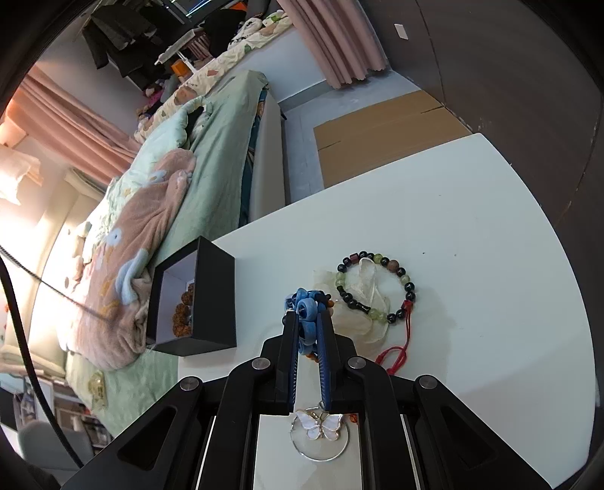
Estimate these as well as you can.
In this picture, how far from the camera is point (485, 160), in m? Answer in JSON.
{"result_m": 0.165}
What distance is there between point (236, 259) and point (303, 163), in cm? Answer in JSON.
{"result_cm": 88.6}
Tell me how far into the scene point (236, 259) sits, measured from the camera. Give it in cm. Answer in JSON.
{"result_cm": 28.1}
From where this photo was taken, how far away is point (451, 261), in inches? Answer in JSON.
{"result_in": 6.2}
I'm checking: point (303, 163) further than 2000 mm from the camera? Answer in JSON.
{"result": false}
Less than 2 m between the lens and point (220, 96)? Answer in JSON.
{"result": true}
